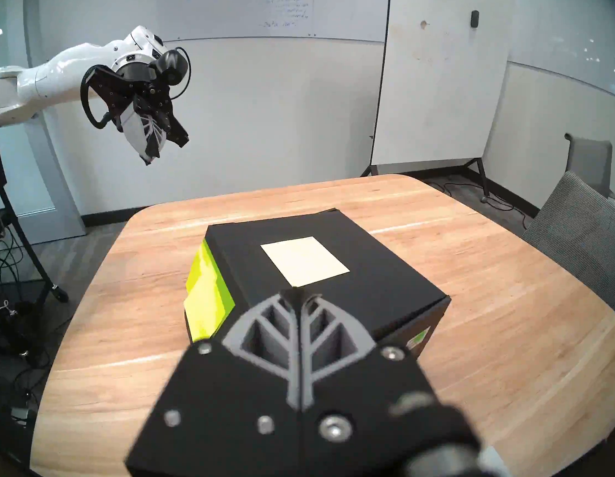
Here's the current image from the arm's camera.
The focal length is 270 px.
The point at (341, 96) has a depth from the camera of 6.4 feet.
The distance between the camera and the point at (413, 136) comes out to 6.8 feet.
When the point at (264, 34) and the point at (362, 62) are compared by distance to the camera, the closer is the point at (264, 34).
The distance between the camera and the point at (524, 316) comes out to 1.5 feet.
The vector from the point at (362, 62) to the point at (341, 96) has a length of 0.9 feet.
